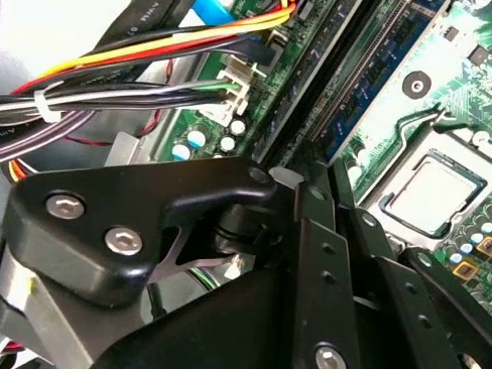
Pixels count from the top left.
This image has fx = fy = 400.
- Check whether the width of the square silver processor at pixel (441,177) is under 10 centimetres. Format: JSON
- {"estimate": true}
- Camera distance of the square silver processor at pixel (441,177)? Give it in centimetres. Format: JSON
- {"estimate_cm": 18.3}
